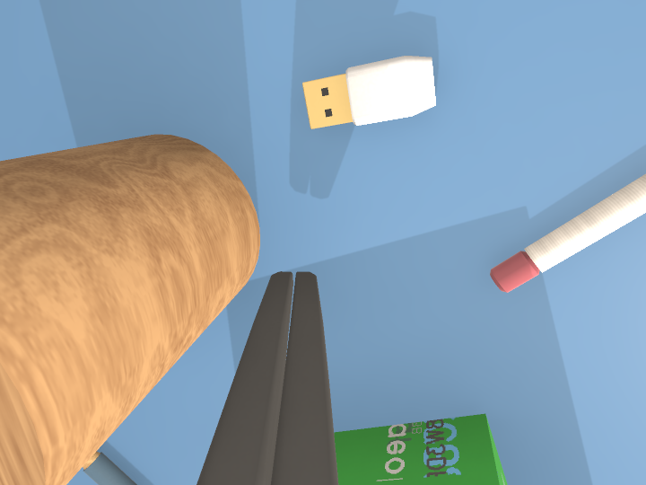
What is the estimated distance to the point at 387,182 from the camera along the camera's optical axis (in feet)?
0.387

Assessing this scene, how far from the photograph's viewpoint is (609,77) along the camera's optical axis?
9.8 cm

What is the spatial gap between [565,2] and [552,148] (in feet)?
0.109

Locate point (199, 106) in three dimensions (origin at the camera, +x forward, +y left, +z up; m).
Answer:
(0.122, 0.037, 0.041)

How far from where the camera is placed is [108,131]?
132 mm

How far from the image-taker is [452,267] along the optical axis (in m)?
0.122

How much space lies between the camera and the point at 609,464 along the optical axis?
134 millimetres

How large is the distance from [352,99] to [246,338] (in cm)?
9.1

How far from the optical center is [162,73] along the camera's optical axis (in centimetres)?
12.1

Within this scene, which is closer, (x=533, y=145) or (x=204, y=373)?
(x=533, y=145)

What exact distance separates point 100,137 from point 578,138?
140 millimetres

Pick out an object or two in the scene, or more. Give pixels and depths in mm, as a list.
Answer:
- cylinder (107, 287): 70 mm
- USB stick (371, 92): 102 mm

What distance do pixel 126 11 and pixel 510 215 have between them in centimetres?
12.3

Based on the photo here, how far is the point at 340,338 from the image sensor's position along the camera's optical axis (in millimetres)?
140

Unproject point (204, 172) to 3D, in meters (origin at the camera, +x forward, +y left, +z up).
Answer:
(0.113, 0.033, 0.019)

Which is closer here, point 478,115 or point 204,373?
point 478,115

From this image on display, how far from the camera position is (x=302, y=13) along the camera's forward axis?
10.7 centimetres

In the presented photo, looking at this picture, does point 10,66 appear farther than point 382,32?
Yes
